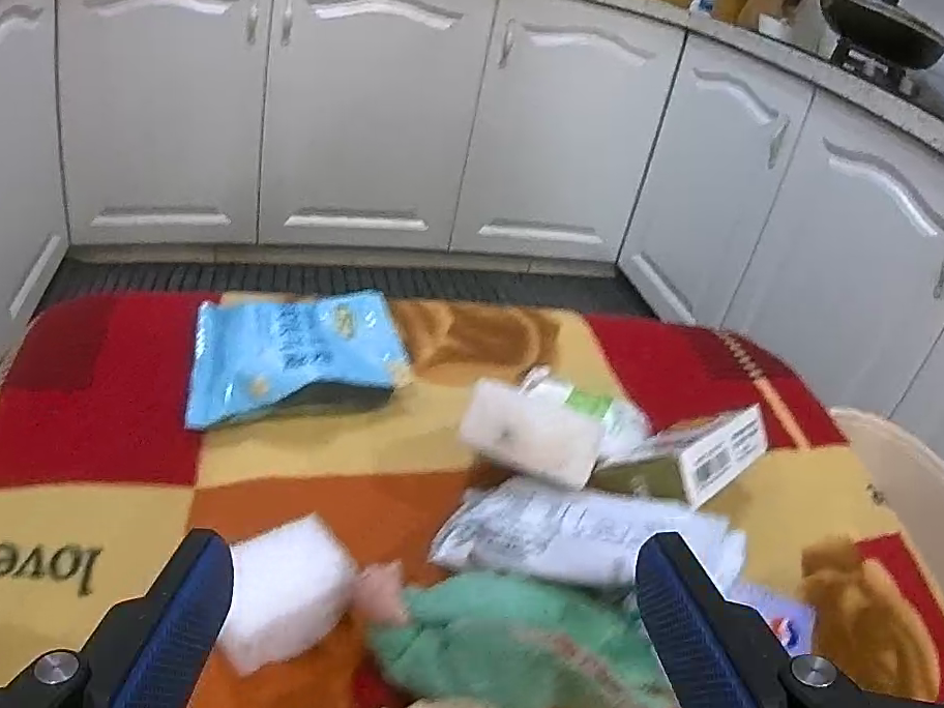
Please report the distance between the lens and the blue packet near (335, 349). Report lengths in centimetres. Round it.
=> 34 cm
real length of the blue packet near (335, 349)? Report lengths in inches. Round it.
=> 5 in
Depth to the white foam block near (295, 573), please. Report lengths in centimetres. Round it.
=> 23 cm
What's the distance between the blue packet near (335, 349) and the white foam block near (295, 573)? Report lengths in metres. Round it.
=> 0.14 m
